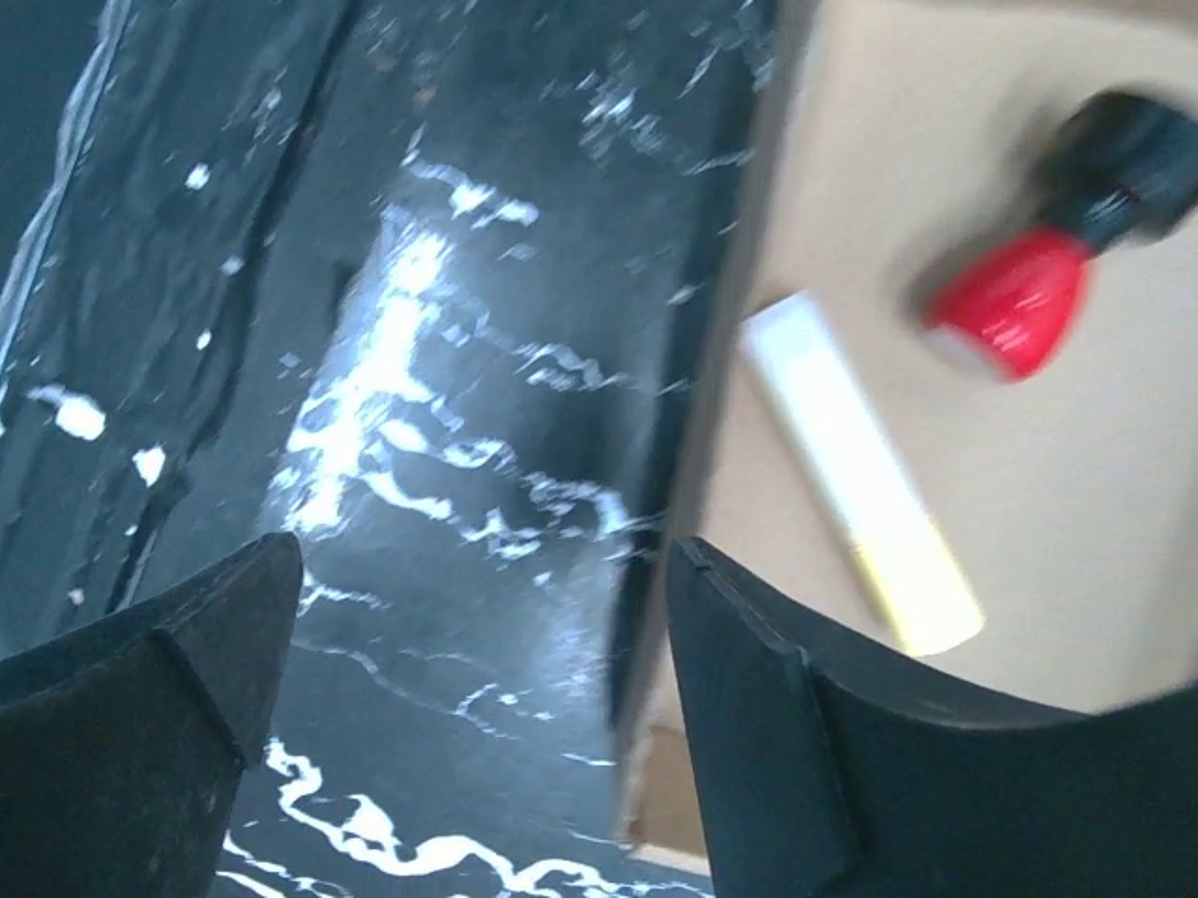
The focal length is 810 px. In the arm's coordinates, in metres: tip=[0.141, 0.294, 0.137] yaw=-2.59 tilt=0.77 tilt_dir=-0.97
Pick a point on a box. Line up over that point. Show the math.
Box: at (1116, 472)
Spot straight below the gripper: (506, 474)
Error right in the picture ≈ 0.193 m
Error up in the picture ≈ 0.002 m
Picture right, in the arm's axes = (cos(yaw), sin(yaw)) = (cos(-2.59), sin(-2.59)) = (-0.852, -0.524)
Picture up, in the arm's axes = (-sin(yaw), cos(yaw)) = (0.524, -0.852)
Move = error right * picture right + error up * picture up = 0.193 * (-0.852, -0.524) + 0.002 * (0.524, -0.852) = (-0.163, -0.103) m
Target = tip + move = (0.141, 0.294) + (-0.163, -0.103) = (-0.022, 0.191) m
Distance to move = sqrt((-0.163)^2 + (-0.103)^2) = 0.193 m
Lined up before the move (within 0.02 m)? 0.193 >= 0.02, so no
